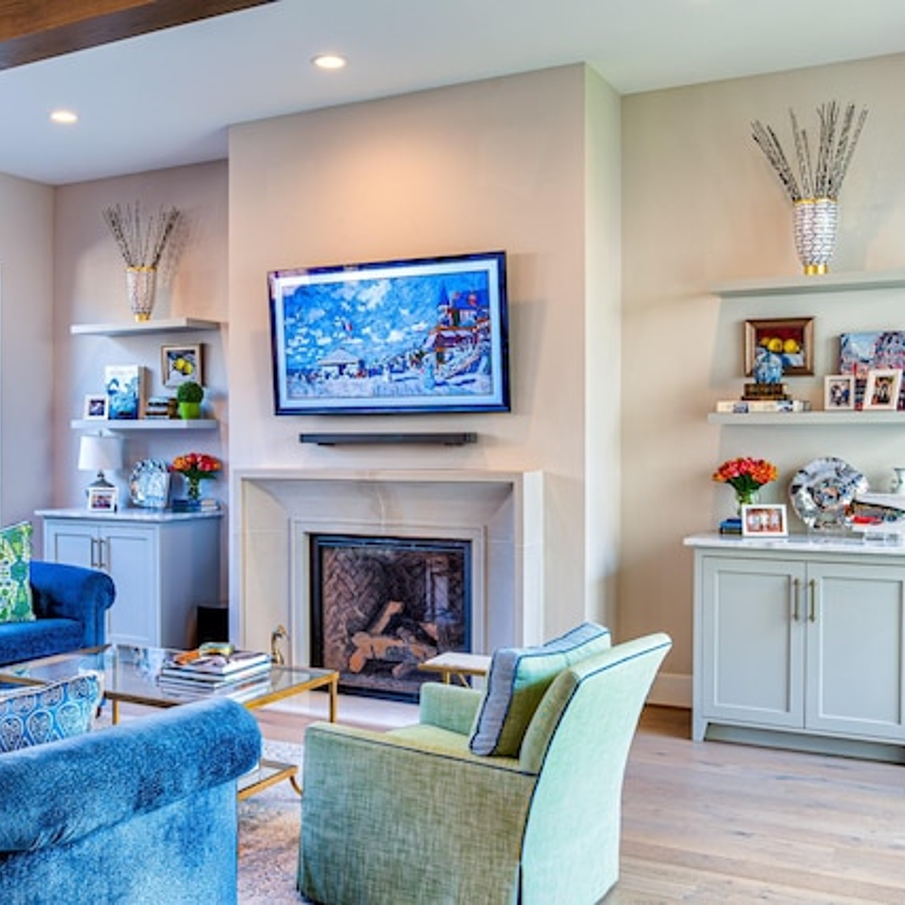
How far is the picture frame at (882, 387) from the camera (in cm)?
461.7
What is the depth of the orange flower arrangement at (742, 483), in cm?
477.7
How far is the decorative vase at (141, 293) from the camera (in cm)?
641.0
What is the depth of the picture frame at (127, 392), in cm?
653.1
